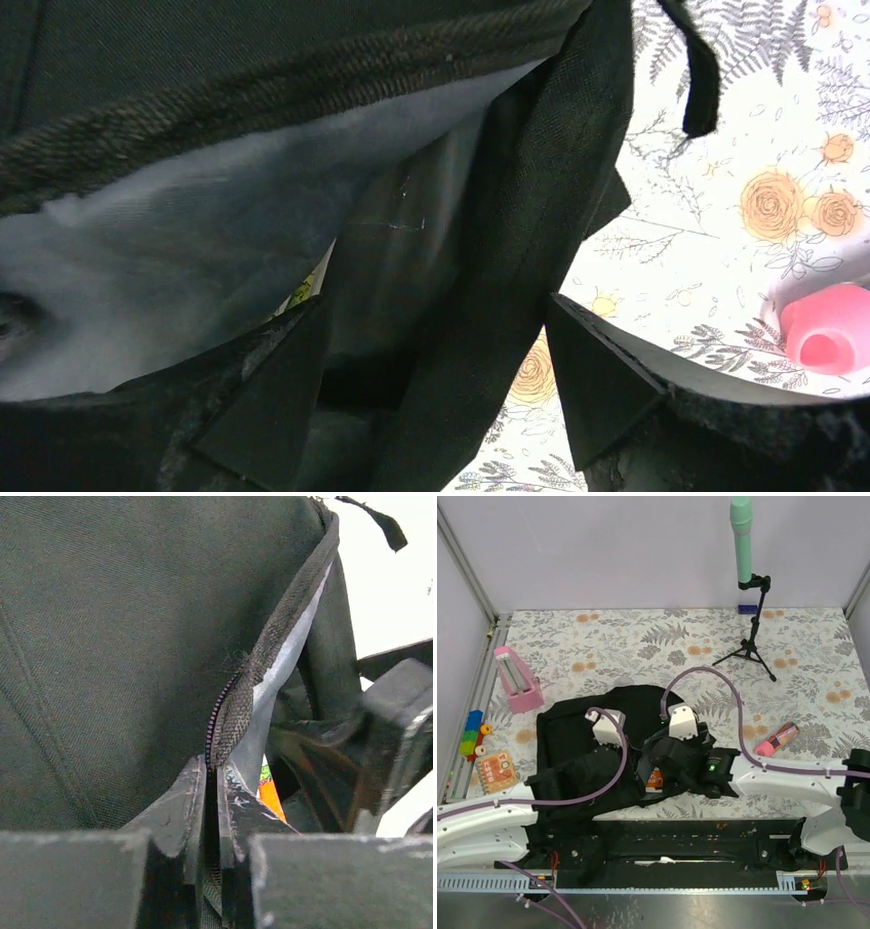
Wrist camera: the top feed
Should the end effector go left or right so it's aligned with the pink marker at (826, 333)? Right for the pink marker at (826, 333).
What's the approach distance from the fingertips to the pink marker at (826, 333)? Roughly 29 millimetres ahead of the tips.
